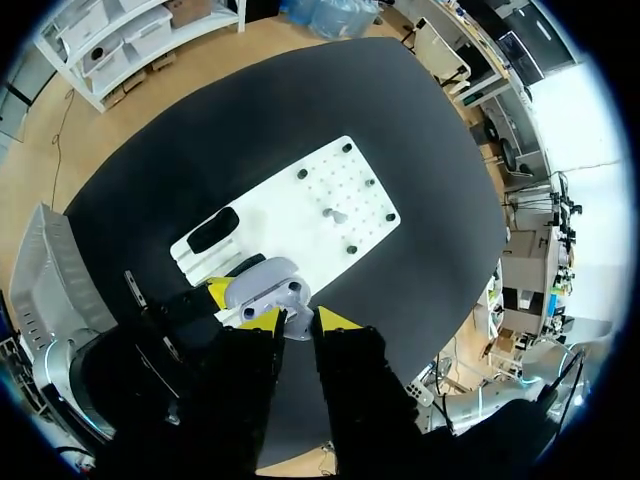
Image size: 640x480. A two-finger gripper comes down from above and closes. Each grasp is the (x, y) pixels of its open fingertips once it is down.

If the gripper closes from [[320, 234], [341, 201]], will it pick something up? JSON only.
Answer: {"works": true}

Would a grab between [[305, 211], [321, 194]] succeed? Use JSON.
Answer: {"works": false, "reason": "misses"}

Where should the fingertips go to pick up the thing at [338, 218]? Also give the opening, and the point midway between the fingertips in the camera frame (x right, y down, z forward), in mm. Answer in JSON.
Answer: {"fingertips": [[323, 228], [338, 206]], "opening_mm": 36, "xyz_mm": [31, -20, 270]}

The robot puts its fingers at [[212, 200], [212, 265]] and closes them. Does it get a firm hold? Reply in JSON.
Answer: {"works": false, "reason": "blocked"}

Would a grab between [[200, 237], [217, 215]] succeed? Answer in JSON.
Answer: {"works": false, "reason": "too_narrow"}

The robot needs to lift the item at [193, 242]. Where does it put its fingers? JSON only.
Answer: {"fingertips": [[185, 244], [246, 217]]}

